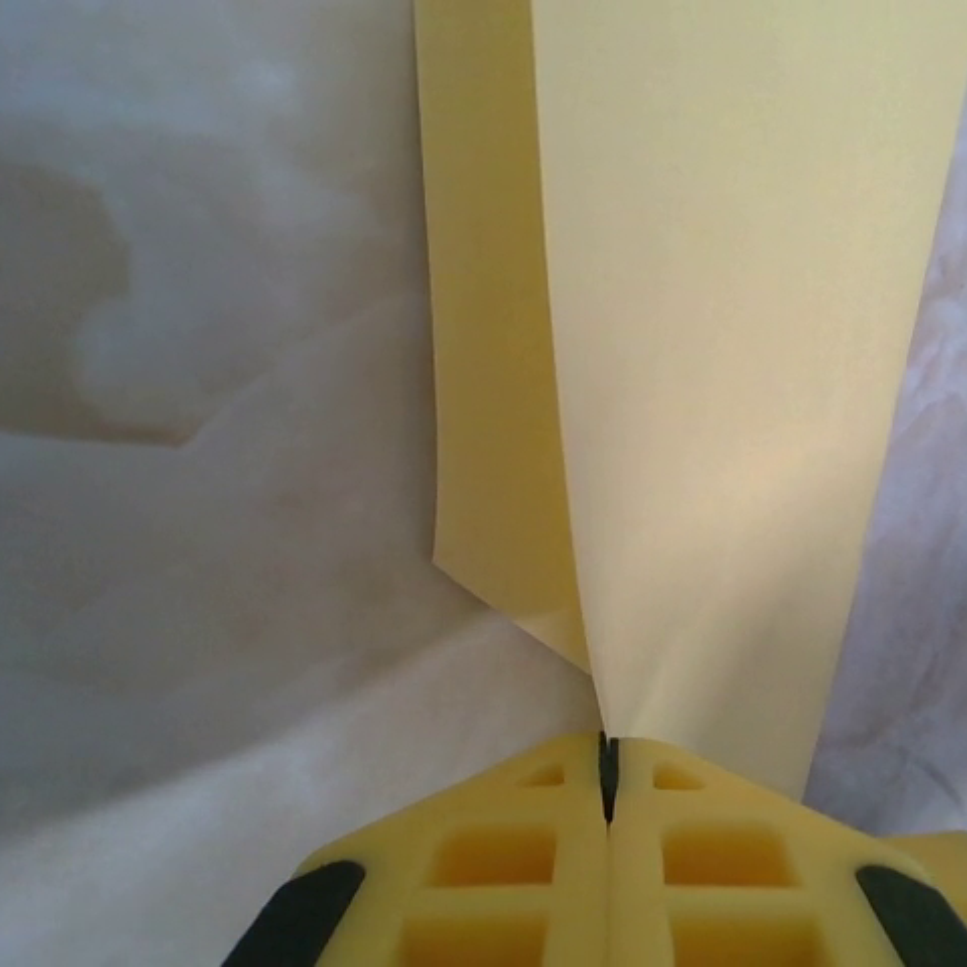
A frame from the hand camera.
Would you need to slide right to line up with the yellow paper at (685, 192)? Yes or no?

Yes

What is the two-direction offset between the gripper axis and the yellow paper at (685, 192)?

Right: 10 mm and up: 61 mm

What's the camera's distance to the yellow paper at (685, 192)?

Around 110 mm

